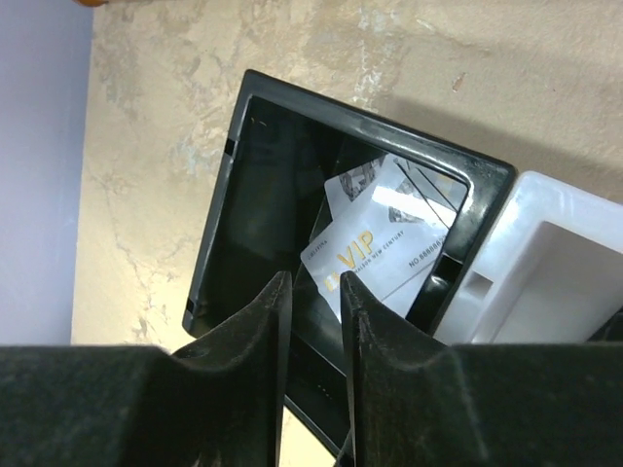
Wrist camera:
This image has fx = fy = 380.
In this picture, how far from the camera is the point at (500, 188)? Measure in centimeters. 10.7 cm.
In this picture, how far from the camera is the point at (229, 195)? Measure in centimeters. 18.3 cm.
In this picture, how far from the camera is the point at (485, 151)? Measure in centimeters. 18.1 cm.
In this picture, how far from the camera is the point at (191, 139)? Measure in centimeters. 32.4 cm.
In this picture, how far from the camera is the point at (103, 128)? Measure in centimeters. 42.4 cm.
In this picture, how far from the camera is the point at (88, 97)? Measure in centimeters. 44.4 cm.
